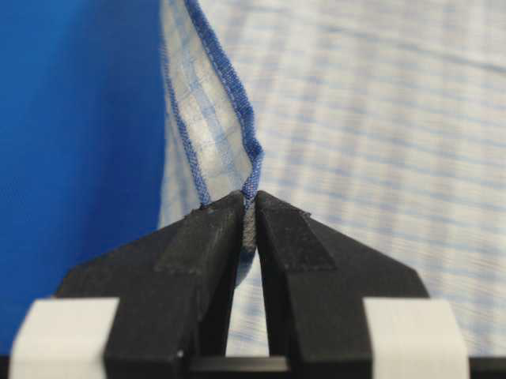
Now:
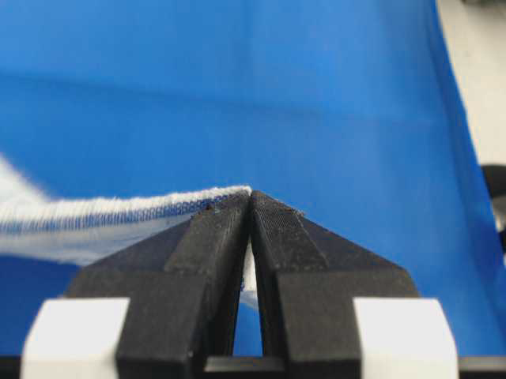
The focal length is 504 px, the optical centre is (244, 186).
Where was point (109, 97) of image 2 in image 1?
out of view
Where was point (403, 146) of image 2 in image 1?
out of view
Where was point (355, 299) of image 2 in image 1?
on the gripper
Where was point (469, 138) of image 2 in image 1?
out of view
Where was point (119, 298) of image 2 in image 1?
on the gripper
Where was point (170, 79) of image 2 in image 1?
out of view
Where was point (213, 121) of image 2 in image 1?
out of view
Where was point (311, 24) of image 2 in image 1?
out of view
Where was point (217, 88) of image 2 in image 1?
out of view
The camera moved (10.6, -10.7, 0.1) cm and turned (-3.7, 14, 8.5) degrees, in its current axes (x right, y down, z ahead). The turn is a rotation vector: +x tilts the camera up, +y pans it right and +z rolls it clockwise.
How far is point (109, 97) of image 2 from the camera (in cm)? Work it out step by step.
Same point in image 1: out of view, so can't triangulate
Depth by eye ≈ 33.6 cm
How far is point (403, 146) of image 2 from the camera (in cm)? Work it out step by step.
Same point in image 1: out of view, so can't triangulate
Depth by eye ≈ 38.7 cm
